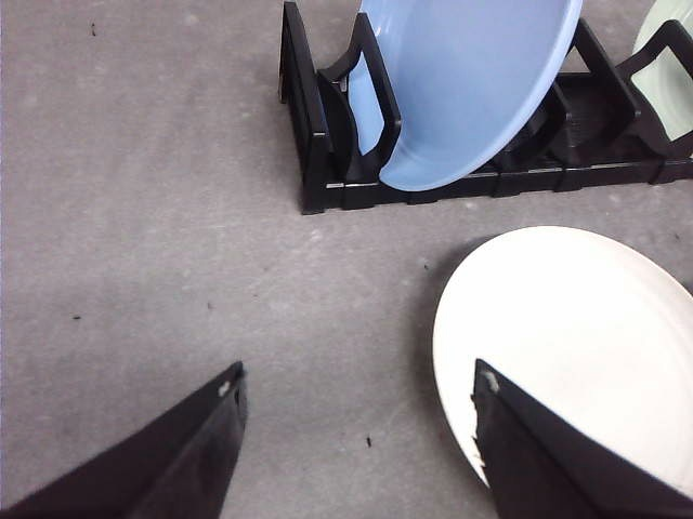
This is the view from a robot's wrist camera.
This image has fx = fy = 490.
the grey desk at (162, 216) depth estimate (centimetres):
32.7
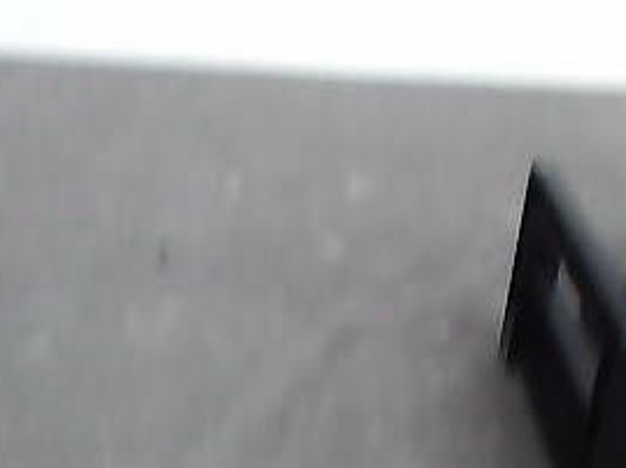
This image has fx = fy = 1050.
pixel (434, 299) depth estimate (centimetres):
45.2
